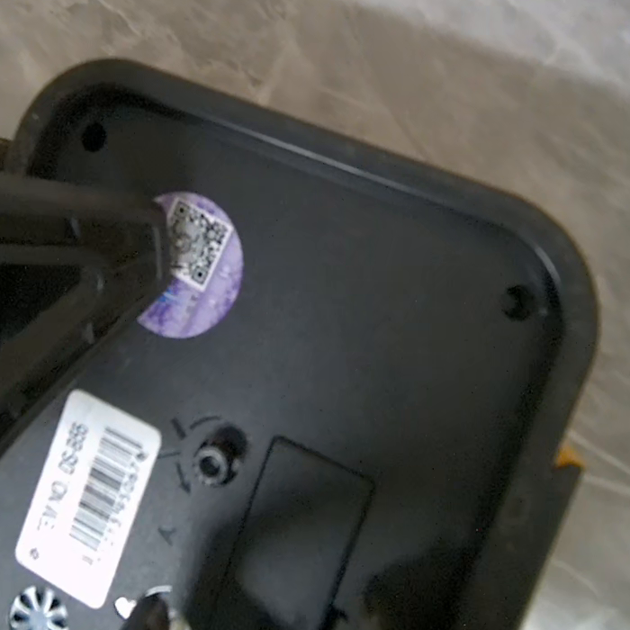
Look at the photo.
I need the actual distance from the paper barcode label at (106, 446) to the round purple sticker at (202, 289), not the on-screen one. I'd say 31 millimeters.
